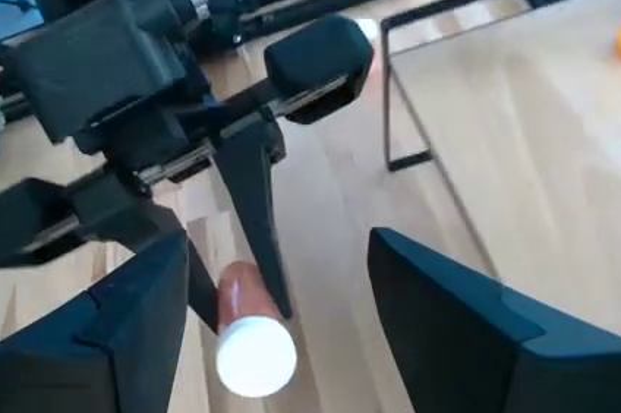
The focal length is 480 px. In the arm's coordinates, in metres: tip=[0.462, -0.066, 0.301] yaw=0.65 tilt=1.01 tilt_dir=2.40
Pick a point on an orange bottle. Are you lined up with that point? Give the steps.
Orange bottle: at (255, 356)
Where the gripper would land if lowered straight down: (348, 384)
Gap right in the picture ≈ -0.022 m
Gap up in the picture ≈ -0.009 m (measured parallel to the ground, though from here the point appears above the landing spot)
Picture right, in the arm's axes = (cos(yaw), sin(yaw)) = (cos(0.65), sin(0.65)) = (0.796, 0.605)
Picture up, in the arm's axes = (-sin(yaw), cos(yaw)) = (-0.605, 0.796)
Move = gap right * picture right + gap up * picture up = -0.022 * (0.796, 0.605) + (-0.009) * (-0.605, 0.796) = (-0.012, -0.020) m
Goal = tip + move = (0.462, -0.066) + (-0.012, -0.020) = (0.450, -0.086) m
Length of the move = sqrt((-0.012)^2 + (-0.020)^2) = 0.023 m
Lined up (within 0.02 m)? 0.023 >= 0.02, so no
